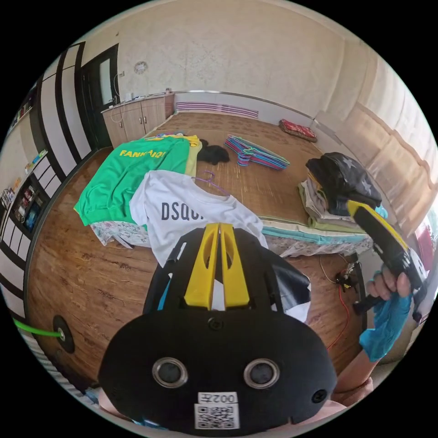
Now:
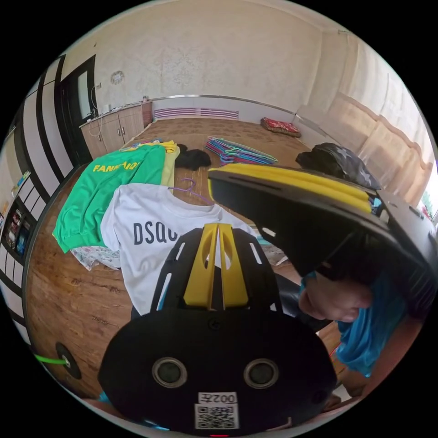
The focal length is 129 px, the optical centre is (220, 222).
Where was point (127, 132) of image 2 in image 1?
[149, 121]
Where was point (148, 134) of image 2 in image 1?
[170, 125]
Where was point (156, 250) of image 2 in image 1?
[180, 226]
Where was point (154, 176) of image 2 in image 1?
[179, 166]
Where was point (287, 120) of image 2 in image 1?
[305, 124]
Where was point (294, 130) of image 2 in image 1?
[311, 135]
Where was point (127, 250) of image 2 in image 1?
[155, 223]
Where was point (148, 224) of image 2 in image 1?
[174, 204]
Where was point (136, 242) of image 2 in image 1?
[163, 218]
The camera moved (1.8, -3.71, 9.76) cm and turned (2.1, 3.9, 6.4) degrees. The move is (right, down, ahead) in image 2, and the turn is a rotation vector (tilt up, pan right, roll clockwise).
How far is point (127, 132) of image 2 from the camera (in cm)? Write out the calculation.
In image 1: (149, 121)
Lens distortion: too large to triangulate
Estimated depth ≈ 147.5 cm
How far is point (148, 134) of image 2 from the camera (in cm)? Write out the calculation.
In image 1: (170, 125)
Lens distortion: too large to triangulate
Estimated depth ≈ 125.3 cm
